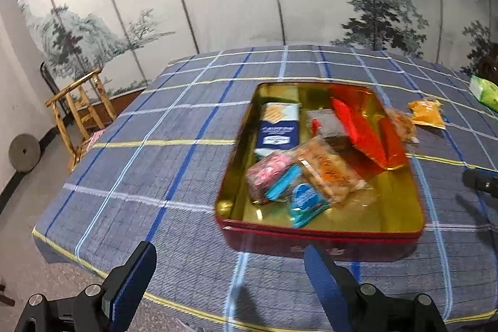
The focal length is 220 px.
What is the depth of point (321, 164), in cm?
21.1
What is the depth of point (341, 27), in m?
0.810
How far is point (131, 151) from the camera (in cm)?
34.5
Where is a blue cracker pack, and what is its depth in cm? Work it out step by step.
Location: (278, 122)
Edges: (258, 130), (298, 130)
Size in pixels = 298 − 258 = 40 px
Real size ≈ 5.1 cm
Distance from the camera = focal length × real size / size in pixels = 220 × 5.1 / 40 = 28.1 cm
